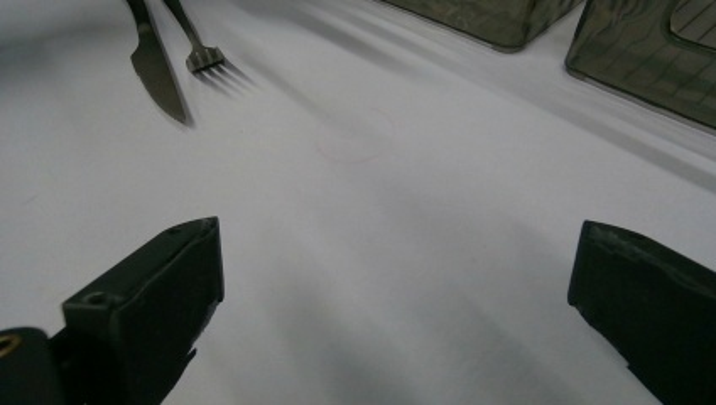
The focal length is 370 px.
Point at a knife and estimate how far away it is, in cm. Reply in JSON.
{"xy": [152, 70], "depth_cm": 23.7}
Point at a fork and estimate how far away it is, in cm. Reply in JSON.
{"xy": [205, 58], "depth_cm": 23.5}
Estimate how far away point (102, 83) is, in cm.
23.8
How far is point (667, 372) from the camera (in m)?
0.064
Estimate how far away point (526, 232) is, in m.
0.136
